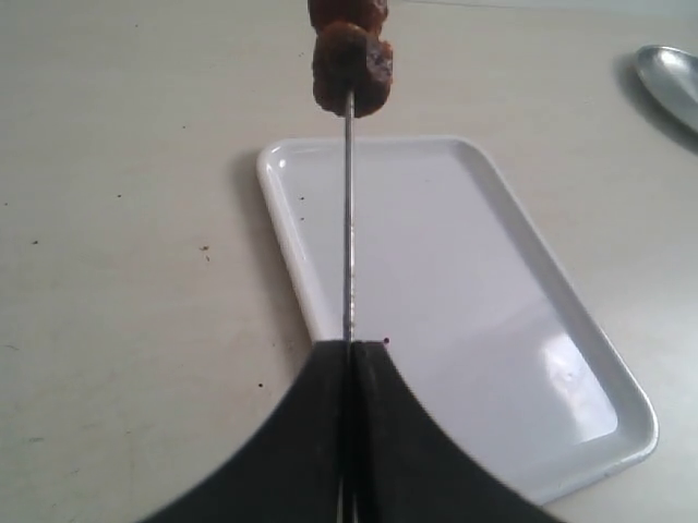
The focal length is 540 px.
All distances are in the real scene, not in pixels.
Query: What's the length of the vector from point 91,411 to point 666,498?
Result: 30.2 cm
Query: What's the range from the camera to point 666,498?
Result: 29.7 cm
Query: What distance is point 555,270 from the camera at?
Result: 37.1 cm
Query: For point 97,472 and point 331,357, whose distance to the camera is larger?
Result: point 97,472
